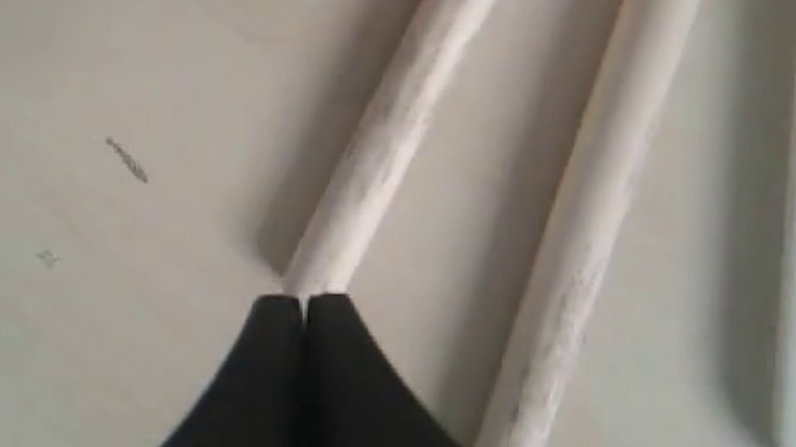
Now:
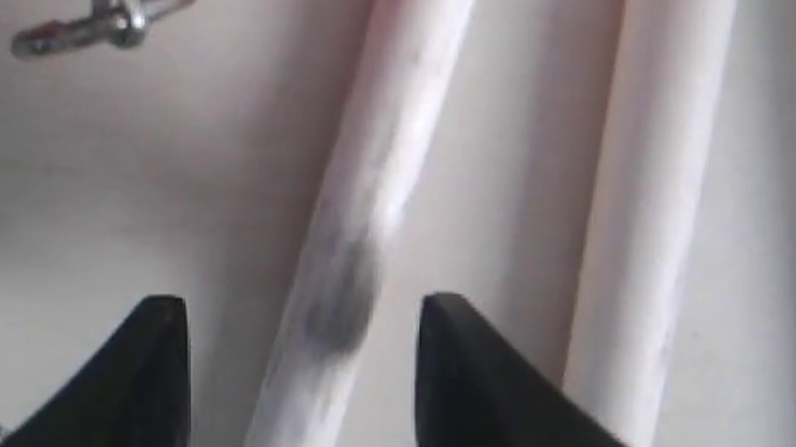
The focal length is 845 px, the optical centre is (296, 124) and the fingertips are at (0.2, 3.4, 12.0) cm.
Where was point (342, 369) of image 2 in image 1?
[402, 152]
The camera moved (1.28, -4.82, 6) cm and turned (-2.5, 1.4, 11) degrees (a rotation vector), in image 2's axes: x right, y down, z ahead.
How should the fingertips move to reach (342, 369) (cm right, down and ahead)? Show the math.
Match in image 1: (402, 152)
Lens distortion: small
Without the rotation = (402, 152) rotated by (2.5, -1.4, -11) degrees = (381, 97)
Disparity in y = 97 − 369 = -272 px
Pixels from centre = 97 − 124 = -27 px
Depth = (focal length × move down − pixels from centre × move ahead) / disparity = (845 × (-4.82) − (-27) × 6) / (-272) = (-4072.9 − (-162)) / (-272) = -3910.9 / (-272) = 14.4 cm
Right of the camera = (x − centre x) × depth / focal length = (342 − 296) × 14.4 / 845 = 0.8 cm
Down from the camera = (y − centre y) × depth / focal length = (369 − 124) × 14.4 / 845 = 4.2 cm
Offset = (right, down, depth) − fingertips = (0.8, 4.2, 14.4) − (0.2, 3.4, 12.0) = (0.6, 0.8, 2.4) cm
If I closed now, would that point be between the fingertips? no
